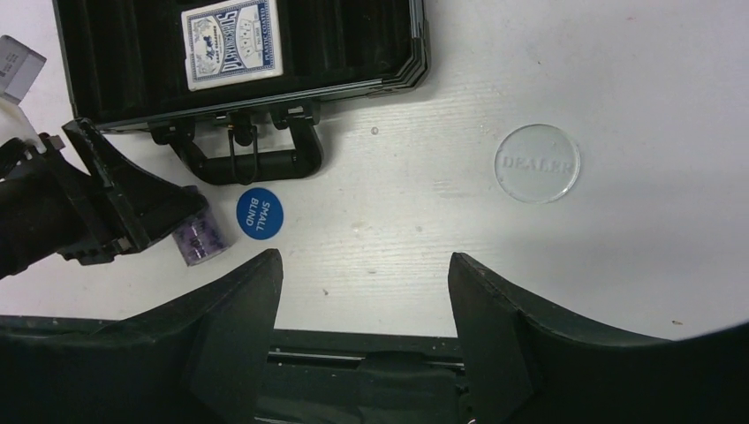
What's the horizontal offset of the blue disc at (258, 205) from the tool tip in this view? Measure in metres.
Left 0.101 metres
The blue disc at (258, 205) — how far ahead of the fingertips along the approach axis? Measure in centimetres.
15.0 centimetres
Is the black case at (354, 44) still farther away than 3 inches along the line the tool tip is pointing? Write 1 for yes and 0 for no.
1
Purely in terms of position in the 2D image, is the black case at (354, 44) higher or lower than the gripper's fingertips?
Higher
